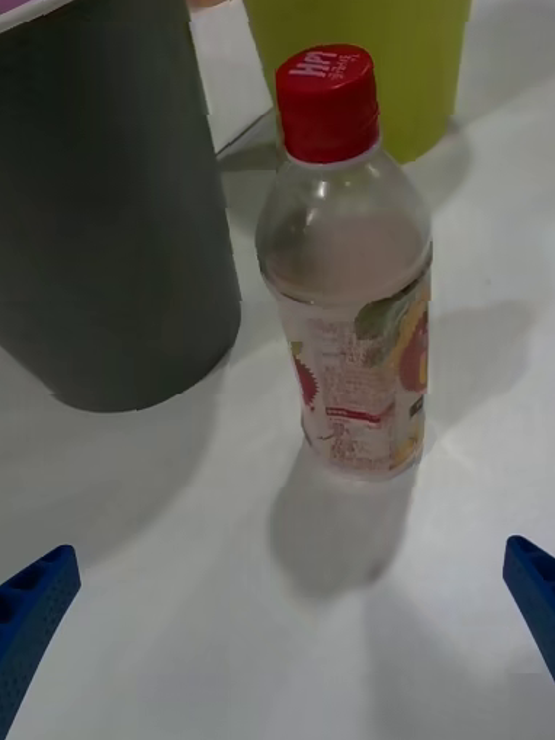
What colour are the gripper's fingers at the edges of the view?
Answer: The gripper's fingers are blue.
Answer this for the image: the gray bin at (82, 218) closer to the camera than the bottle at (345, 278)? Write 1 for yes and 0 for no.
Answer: 0
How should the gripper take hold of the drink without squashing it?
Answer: Close gently around the middle of the bottle and keep it upright while lifting.
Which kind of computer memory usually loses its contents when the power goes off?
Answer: RAM
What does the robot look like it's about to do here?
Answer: Pick up a bottle
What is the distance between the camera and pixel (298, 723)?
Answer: ~24.7 cm
